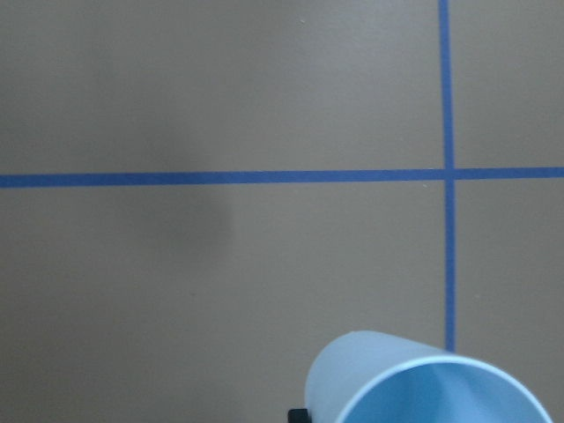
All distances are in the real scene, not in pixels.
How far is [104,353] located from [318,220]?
20.2cm

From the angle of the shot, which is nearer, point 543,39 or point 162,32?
point 162,32

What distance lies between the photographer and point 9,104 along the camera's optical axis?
1.003 feet

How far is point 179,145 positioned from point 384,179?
0.18 metres

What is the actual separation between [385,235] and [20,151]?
0.30 m

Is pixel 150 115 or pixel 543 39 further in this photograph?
pixel 543 39

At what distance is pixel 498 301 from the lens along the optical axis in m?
0.38

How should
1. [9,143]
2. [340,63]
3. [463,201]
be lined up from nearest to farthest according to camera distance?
[9,143] < [340,63] < [463,201]

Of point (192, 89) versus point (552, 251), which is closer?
point (192, 89)

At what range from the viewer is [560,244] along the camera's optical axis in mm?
390

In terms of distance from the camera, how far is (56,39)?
0.31m

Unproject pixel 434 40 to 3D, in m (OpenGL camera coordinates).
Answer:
(0.136, 0.154, -0.363)

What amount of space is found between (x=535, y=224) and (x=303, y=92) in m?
0.25

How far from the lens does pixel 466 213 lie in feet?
1.22

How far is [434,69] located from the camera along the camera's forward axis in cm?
36.3

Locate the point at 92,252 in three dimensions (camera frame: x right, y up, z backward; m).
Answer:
(-0.148, -0.031, -0.318)

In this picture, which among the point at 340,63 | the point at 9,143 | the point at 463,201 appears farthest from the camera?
the point at 463,201

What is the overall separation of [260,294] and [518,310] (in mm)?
245

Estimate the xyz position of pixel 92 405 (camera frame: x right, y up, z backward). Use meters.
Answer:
(-0.148, -0.151, -0.320)

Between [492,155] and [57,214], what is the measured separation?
37.4 centimetres

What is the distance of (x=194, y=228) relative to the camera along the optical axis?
13.02 inches

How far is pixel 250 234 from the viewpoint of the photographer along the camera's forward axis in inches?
13.33

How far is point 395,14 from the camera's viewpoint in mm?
356
